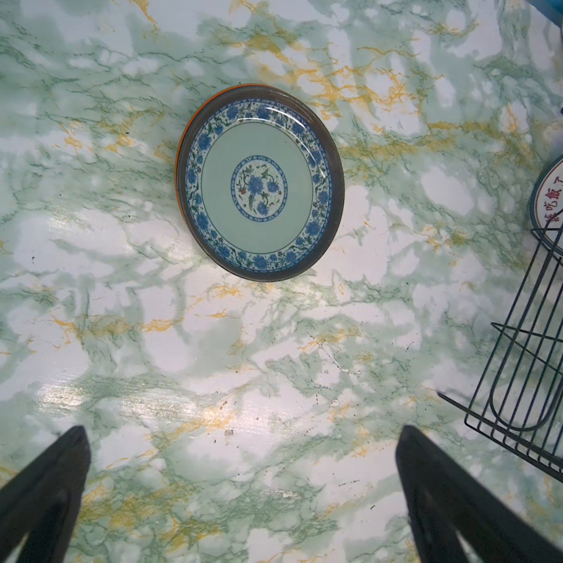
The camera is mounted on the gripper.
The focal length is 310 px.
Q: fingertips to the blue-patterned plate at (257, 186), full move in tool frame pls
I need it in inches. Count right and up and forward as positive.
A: [+0.7, +0.8, +8.4]
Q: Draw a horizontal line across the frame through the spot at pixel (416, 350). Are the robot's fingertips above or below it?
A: Below.
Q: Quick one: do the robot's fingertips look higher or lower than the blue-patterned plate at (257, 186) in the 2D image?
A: Lower.
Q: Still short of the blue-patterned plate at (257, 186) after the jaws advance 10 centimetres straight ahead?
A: Yes.
